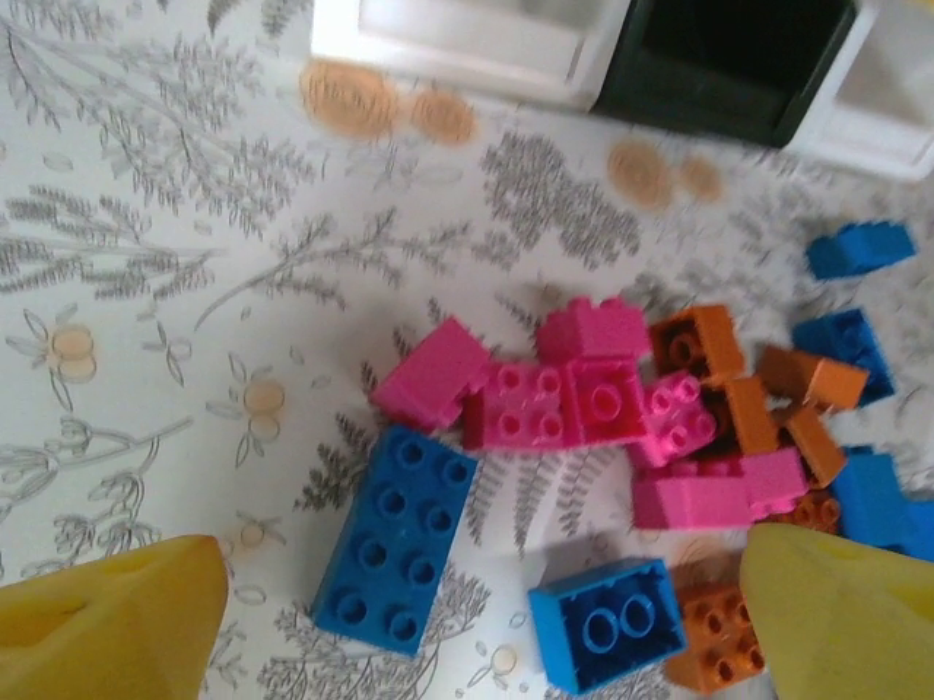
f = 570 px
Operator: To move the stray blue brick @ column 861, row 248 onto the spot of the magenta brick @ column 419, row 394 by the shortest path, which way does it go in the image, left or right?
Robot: left
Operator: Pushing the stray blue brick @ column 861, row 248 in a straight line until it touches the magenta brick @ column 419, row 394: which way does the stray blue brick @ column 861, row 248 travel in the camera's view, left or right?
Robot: left
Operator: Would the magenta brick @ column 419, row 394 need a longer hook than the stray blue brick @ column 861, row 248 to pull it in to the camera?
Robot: no
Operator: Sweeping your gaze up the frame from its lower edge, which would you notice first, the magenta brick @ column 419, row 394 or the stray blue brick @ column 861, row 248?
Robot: the magenta brick
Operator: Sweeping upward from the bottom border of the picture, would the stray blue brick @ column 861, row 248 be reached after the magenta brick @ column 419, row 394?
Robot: yes
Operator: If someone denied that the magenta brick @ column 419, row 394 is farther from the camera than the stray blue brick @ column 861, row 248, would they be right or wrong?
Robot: right
